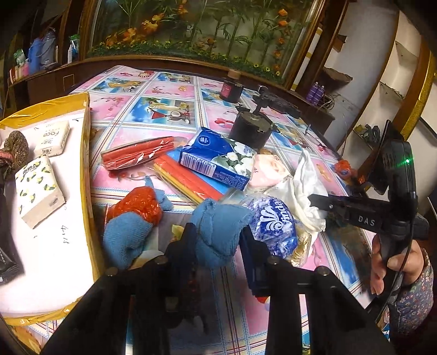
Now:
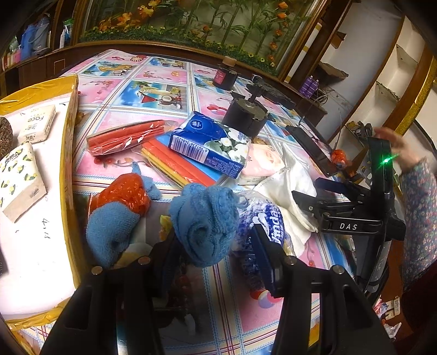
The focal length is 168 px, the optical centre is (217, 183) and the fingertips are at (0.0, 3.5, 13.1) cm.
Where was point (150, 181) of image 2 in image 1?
[162, 193]
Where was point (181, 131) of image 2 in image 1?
[190, 148]
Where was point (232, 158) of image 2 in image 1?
[238, 172]
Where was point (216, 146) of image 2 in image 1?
[223, 161]
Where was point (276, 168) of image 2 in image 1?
[281, 177]
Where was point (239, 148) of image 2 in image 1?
[245, 161]
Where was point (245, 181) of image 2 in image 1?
[253, 192]
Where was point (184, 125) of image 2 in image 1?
[193, 142]
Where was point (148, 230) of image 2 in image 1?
[160, 238]
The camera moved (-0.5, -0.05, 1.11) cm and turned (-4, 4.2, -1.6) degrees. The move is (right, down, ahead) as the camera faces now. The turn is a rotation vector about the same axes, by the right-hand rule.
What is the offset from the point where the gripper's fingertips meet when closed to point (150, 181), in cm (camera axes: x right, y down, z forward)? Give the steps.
Match in image 1: (162, 193)
Lens distortion: small
With the camera's turn undone = (162, 193) rotated by (4, -4.2, 1.6) degrees = (148, 180)
Disparity in x = 148 - 150 = -2 px, too small to triangulate
Depth by eye ≈ 13.1 cm
Right of the camera ≈ -5.5 cm
Down from the camera ≈ -0.2 cm
From the fingertips = (right, down, depth) - fingertips = (-5.5, -0.2, 13.1) - (0.0, 3.5, 13.1) = (-5.5, -3.7, 0.0) cm
Is that point where the fingertips would close? no
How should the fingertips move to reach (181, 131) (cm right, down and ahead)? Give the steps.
Match in image 1: (190, 148)
Lens distortion: small
With the camera's turn undone = (190, 148) rotated by (4, -4.2, 1.6) degrees = (178, 134)
Disparity in x = 178 - 181 = -3 px, too small to triangulate
Depth by eye ≈ 14.7 cm
Right of the camera ≈ -3.3 cm
Down from the camera ≈ -4.8 cm
From the fingertips = (right, down, depth) - fingertips = (-3.3, -4.8, 14.7) - (0.0, 3.5, 13.1) = (-3.3, -8.3, 1.6) cm
Is that point where the fingertips would close? no
